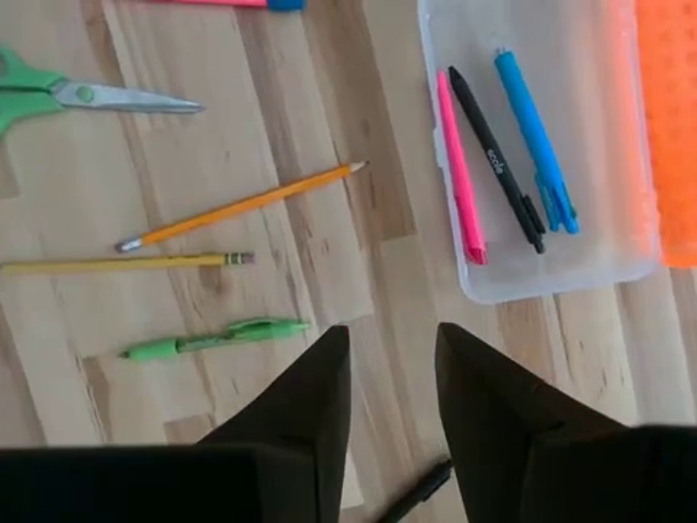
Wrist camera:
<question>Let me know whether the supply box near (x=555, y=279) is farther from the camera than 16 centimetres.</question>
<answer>yes</answer>
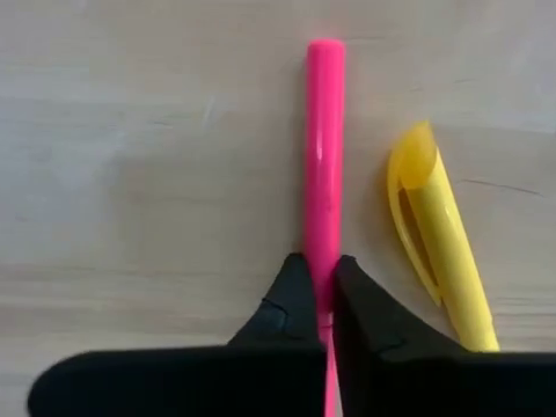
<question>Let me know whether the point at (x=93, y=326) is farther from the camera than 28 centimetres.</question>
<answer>no</answer>
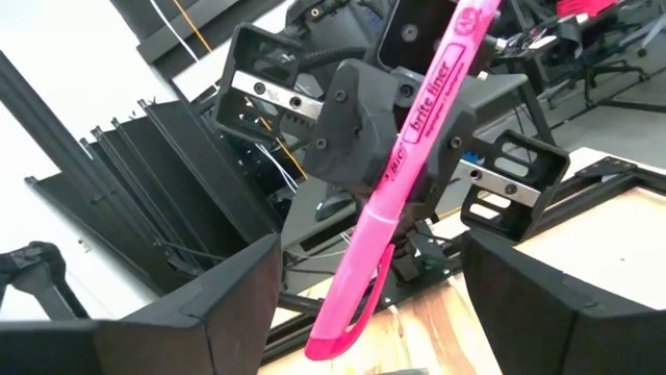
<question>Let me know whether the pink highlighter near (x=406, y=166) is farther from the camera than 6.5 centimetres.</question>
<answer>yes</answer>
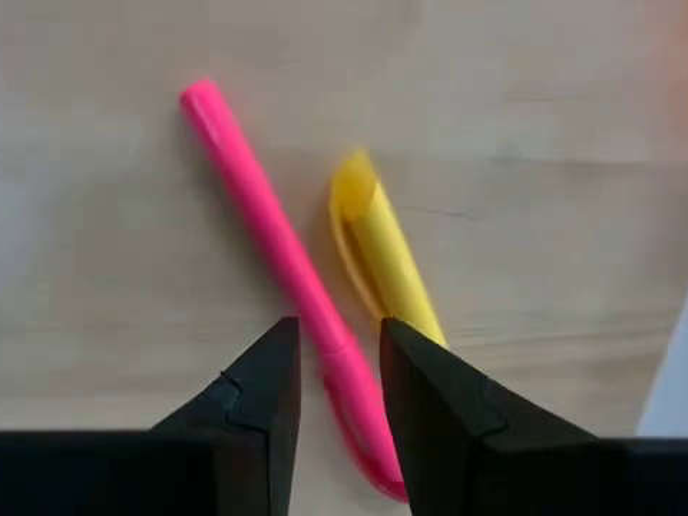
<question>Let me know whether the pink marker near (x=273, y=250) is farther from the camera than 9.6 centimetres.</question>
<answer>yes</answer>
